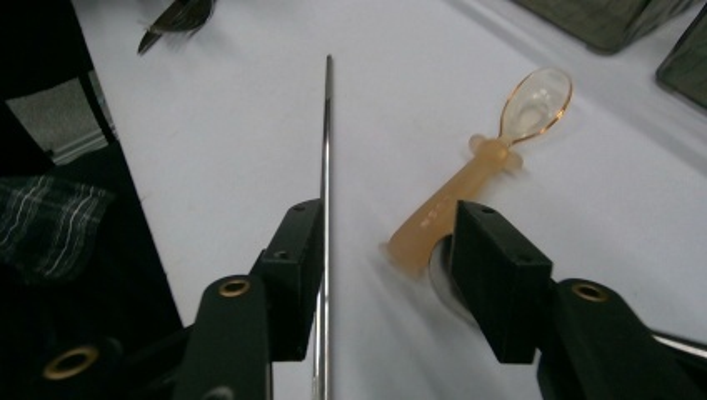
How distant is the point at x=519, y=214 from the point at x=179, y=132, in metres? about 0.197 metres
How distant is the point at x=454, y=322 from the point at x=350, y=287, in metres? about 0.045 metres
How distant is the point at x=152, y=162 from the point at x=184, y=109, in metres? about 0.042 metres
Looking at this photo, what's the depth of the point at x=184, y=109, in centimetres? about 23.0 centimetres
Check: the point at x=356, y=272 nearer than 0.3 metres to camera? yes
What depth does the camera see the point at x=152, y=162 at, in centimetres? about 21.1 centimetres
